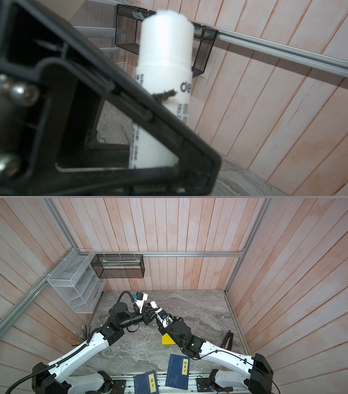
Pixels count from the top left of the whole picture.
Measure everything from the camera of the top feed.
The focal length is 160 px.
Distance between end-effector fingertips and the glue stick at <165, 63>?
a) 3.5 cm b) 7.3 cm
b
